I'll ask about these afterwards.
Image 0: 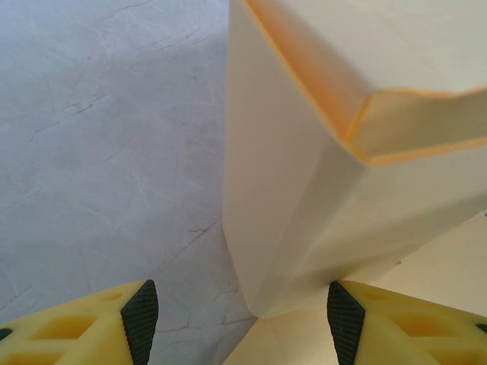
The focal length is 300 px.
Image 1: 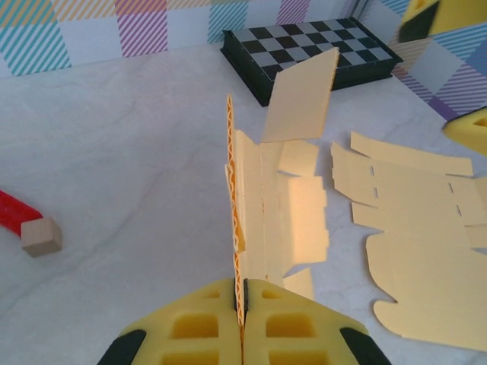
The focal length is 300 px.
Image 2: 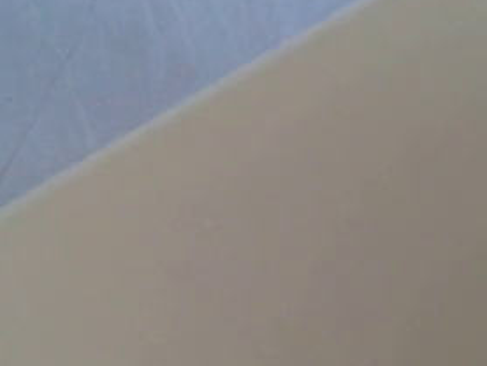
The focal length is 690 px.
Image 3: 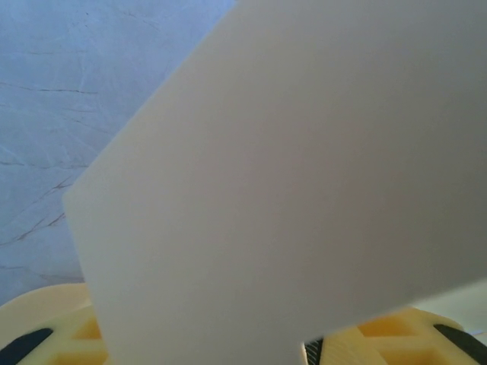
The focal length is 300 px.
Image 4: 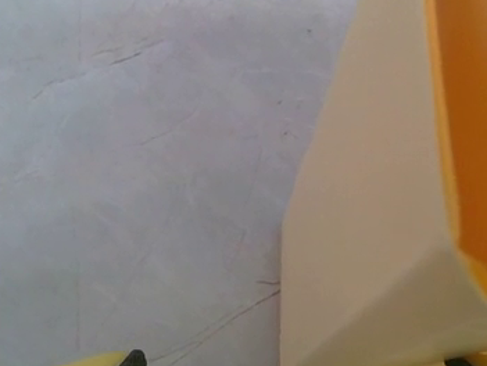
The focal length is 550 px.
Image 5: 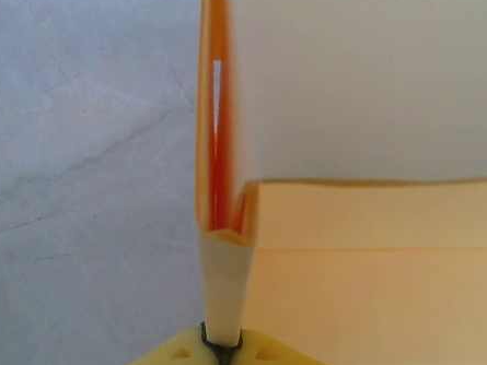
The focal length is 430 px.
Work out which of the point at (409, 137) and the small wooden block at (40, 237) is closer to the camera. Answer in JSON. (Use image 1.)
{"answer": "small wooden block at (40, 237)"}
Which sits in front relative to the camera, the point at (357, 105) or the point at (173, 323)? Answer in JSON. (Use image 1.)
{"answer": "point at (173, 323)"}
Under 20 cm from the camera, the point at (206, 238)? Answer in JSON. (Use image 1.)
{"answer": false}
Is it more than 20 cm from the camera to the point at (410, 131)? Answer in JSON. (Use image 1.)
{"answer": true}
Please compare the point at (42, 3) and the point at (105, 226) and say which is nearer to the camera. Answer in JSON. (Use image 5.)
{"answer": "point at (105, 226)"}
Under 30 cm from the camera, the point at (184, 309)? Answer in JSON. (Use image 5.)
{"answer": true}
